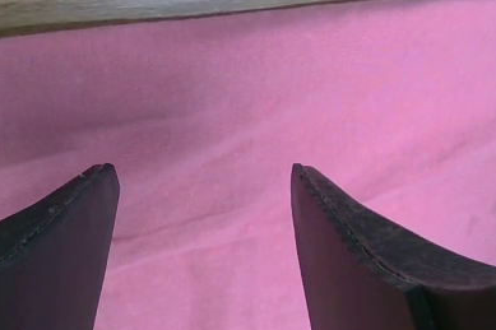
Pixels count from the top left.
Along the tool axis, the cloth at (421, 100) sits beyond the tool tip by 7 centimeters.
